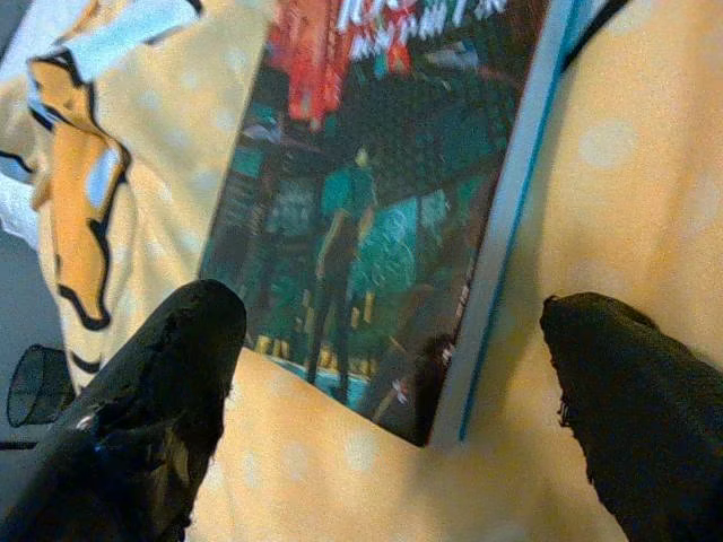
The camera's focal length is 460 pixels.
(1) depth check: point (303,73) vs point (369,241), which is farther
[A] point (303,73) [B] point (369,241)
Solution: [A]
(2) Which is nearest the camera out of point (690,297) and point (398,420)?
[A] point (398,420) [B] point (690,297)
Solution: [B]
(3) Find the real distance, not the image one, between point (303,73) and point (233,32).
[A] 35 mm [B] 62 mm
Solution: [B]
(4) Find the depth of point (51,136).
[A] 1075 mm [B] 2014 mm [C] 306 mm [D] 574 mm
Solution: [C]
